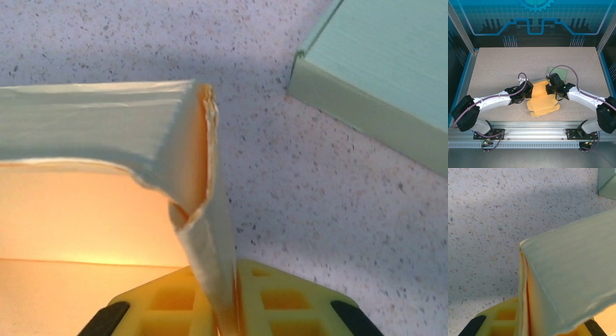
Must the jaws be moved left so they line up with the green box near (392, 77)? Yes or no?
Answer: no
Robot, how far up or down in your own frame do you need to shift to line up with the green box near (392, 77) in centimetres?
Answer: Jog 5.2cm up.
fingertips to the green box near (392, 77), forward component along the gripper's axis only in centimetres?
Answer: Still 9.4cm.
